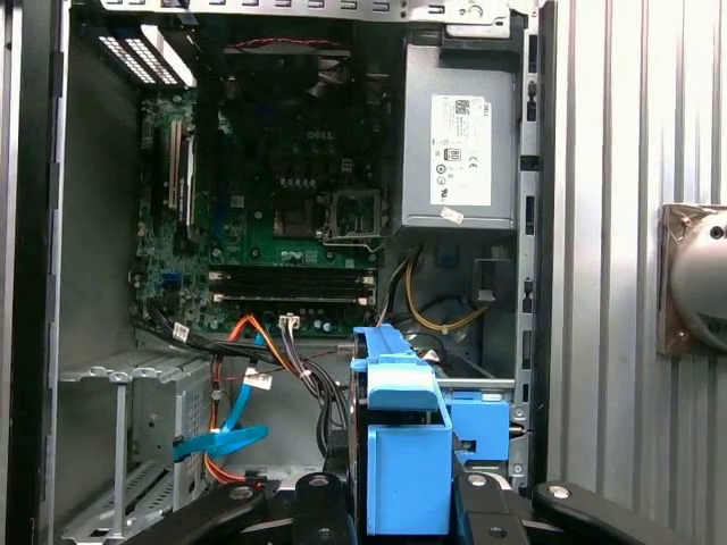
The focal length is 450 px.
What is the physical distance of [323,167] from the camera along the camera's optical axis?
1.490ft

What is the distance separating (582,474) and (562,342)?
14.2 centimetres

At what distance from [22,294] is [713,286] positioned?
574 mm

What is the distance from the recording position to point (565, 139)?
47.9 centimetres

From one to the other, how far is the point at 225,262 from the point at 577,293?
369 mm

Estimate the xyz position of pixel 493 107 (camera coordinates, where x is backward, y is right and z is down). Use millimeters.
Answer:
(-317, 94, -121)

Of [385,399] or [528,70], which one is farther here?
[528,70]

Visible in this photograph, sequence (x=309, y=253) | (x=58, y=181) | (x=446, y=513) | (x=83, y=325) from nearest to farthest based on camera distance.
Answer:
(x=446, y=513) < (x=58, y=181) < (x=83, y=325) < (x=309, y=253)

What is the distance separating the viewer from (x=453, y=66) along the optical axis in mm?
317

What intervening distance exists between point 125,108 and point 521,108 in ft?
1.180

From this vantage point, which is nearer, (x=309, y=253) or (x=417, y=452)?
(x=417, y=452)

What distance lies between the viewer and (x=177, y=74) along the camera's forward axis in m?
0.424

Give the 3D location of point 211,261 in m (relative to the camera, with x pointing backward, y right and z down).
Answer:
(-0.453, -0.150, -0.016)

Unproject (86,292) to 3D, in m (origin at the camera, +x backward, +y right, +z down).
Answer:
(-0.372, -0.228, 0.012)

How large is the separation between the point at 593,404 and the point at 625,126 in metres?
0.301

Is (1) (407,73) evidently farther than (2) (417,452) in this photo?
Yes

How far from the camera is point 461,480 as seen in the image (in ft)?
0.372

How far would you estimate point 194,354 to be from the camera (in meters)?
0.415

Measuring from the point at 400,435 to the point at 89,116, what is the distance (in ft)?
1.280

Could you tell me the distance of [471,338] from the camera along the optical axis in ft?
1.509

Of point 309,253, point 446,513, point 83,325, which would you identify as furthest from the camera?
point 309,253

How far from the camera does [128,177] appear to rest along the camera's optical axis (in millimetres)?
436

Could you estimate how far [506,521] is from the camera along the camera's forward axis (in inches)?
3.71
